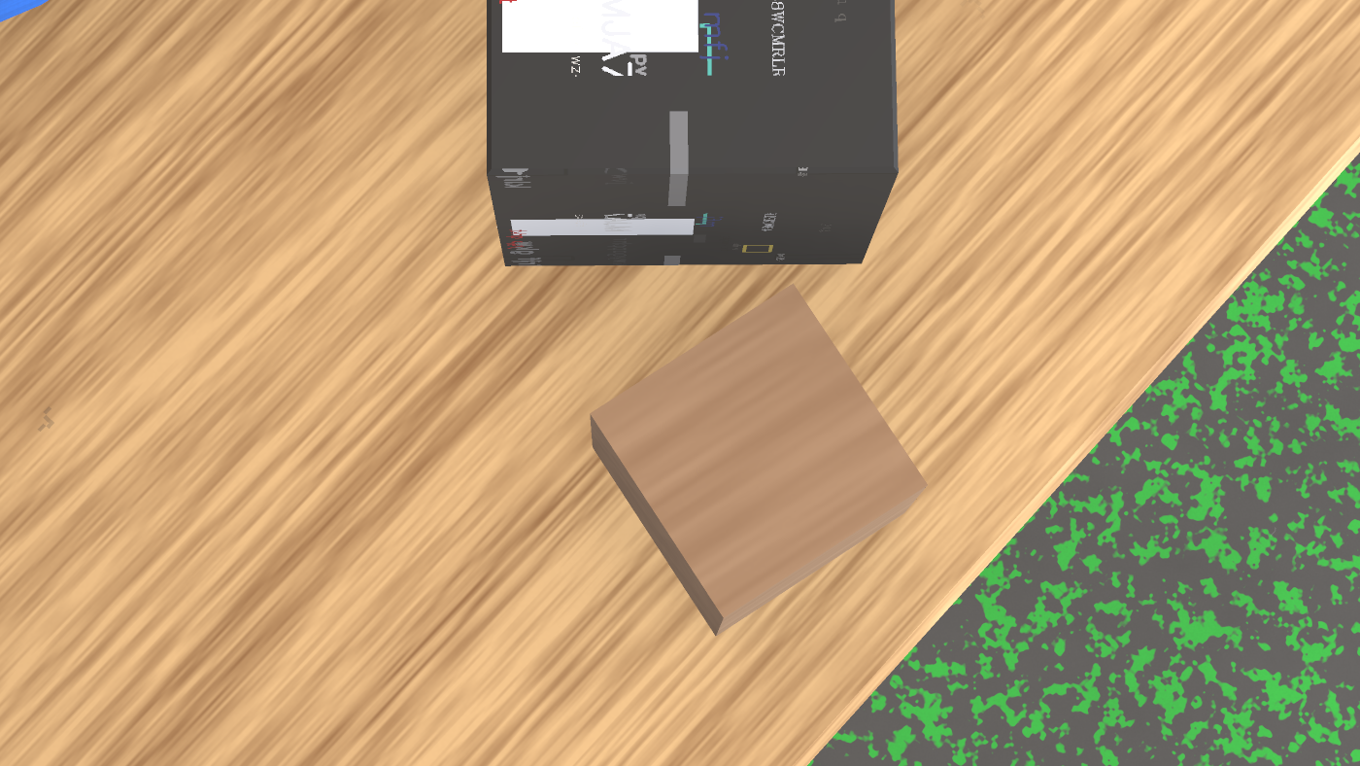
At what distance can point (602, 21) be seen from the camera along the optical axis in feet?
1.516

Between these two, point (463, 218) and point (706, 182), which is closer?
point (706, 182)

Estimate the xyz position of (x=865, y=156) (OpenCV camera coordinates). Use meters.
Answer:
(0.030, -0.036, 0.459)

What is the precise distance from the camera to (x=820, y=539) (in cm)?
48.2

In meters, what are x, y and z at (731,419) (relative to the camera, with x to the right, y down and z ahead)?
(0.009, 0.006, 0.485)

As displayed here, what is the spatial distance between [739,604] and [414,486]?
2.95 inches

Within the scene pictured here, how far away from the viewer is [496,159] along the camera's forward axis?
458 millimetres

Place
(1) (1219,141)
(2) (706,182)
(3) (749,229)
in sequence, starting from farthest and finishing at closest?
(1) (1219,141) > (3) (749,229) > (2) (706,182)

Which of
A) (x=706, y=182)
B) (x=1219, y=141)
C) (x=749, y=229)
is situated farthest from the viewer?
(x=1219, y=141)

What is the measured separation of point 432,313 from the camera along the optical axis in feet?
1.735

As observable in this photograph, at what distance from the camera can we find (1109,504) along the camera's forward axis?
1.163 meters

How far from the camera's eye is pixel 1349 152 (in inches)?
21.17

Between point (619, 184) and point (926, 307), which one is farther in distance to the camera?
point (926, 307)

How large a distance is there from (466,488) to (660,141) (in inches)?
3.69

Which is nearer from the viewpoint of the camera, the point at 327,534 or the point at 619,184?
the point at 619,184

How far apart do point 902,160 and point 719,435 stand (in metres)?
0.079

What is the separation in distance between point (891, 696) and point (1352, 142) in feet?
2.085

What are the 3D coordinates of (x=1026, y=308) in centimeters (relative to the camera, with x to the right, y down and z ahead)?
(6.4, -1.4, 53.1)

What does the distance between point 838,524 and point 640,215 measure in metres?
0.062

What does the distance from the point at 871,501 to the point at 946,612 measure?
26.72 inches

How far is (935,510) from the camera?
0.525 meters

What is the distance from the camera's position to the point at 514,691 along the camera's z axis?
51.8 centimetres

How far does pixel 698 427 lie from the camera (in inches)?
19.09
